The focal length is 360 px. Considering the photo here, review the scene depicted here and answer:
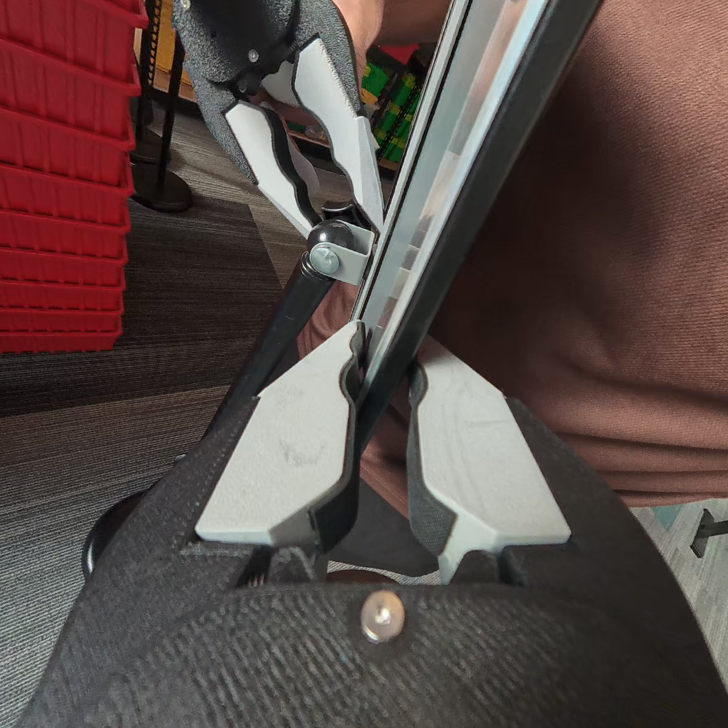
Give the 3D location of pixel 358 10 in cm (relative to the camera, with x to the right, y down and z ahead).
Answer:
(-0.3, -22.5, 23.1)

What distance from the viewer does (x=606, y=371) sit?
177 millimetres

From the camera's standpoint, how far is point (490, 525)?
0.064m

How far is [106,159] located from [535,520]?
2.784 feet

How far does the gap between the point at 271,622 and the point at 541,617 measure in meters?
0.037

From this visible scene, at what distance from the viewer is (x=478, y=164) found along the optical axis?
67mm

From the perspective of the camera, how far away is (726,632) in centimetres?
184.0

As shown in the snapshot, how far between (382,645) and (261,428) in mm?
52

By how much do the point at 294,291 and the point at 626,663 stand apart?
0.740ft

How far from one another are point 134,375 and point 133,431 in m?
0.174

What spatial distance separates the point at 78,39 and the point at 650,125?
71.7 cm

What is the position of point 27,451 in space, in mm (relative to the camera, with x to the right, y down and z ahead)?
(-769, 202, 890)

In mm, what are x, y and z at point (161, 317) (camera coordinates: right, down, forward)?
(-652, -151, 1228)

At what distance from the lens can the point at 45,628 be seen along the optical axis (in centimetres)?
75.9

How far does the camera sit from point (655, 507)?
214.6 cm

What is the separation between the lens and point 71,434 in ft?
3.107

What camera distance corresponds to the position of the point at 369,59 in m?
1.946

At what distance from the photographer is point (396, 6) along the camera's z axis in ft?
0.889
